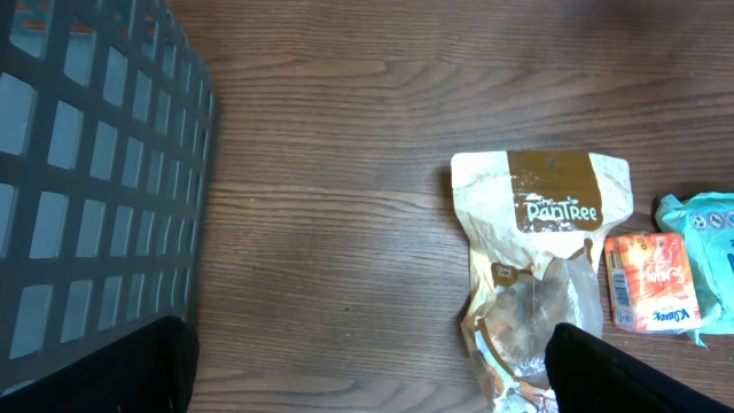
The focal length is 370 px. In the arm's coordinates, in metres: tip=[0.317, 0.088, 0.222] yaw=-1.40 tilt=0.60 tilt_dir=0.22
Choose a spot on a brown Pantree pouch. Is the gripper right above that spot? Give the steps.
Brown Pantree pouch: pixel (541, 201)
Spot straight below the gripper: (375, 285)
Offset right in the image ≈ 0.123 m
Offset up in the image ≈ 0.066 m
Image right, in the arm's axes = (cos(yaw), sin(yaw)) = (cos(-1.40), sin(-1.40)) = (0.170, -0.985)
Image up, in the arm's axes = (-sin(yaw), cos(yaw)) = (0.985, 0.170)
Move = offset right × image right + offset up × image up = 0.123 × (0.170, -0.985) + 0.066 × (0.985, 0.170) = (0.086, -0.110) m
Target = tip + move = (0.317, 0.088) + (0.086, -0.110) = (0.403, -0.022) m
Distance to move = √(0.086² + (-0.110)²) = 0.140 m
Lined up (within 0.02 m)? 0.140 ≥ 0.02, so no
